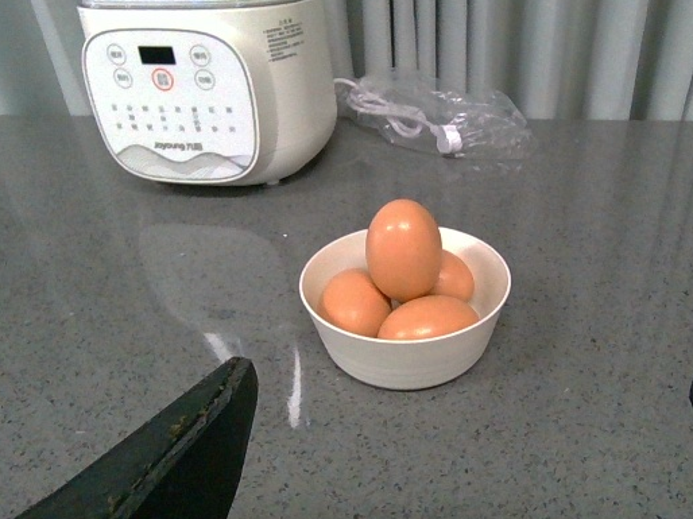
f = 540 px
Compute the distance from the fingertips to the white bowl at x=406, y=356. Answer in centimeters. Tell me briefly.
Around 16.6 centimetres, I'd say.
